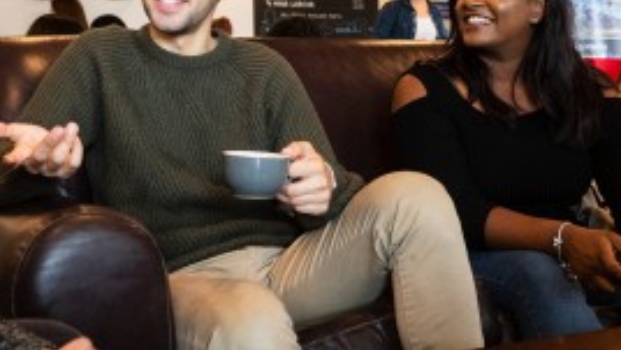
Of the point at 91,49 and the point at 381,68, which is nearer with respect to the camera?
the point at 91,49

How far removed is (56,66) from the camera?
210cm

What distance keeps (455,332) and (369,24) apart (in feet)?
19.8

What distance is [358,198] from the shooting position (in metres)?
1.96

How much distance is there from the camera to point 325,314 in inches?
77.4

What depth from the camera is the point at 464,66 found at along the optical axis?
243cm

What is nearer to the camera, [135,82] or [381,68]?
[135,82]

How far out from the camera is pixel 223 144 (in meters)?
2.11

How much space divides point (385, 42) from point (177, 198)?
37.9 inches

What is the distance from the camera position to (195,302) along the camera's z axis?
68.4 inches

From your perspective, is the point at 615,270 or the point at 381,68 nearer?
the point at 615,270

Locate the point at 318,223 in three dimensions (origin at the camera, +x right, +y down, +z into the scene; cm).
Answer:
(2, 9, 201)

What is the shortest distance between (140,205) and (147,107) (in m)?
0.20

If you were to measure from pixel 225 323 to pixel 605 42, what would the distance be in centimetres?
818

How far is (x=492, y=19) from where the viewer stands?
2396 millimetres

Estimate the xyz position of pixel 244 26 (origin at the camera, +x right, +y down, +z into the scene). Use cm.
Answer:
(-46, -104, 725)

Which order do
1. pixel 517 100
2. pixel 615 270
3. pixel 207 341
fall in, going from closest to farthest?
pixel 207 341, pixel 615 270, pixel 517 100

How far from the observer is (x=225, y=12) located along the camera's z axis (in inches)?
280

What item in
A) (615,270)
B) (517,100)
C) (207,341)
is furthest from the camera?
(517,100)

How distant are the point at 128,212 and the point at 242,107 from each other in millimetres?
322

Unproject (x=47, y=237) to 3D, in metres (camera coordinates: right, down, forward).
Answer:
(-0.39, 0.09, 1.55)

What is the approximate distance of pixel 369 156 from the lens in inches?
104

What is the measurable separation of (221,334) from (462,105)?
0.96 metres
